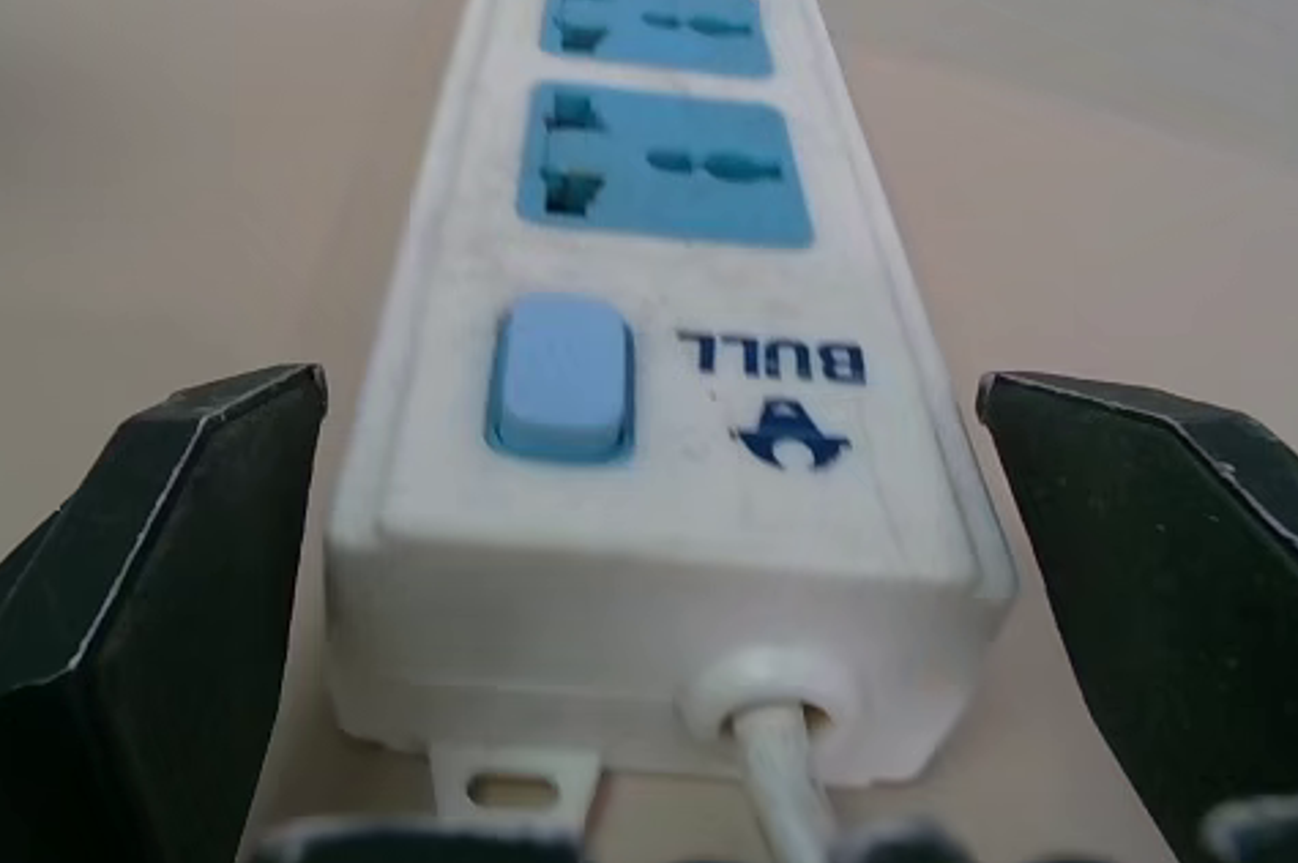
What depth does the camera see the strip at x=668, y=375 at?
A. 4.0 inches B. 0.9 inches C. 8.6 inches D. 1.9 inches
A
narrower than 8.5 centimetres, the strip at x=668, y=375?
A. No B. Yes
B
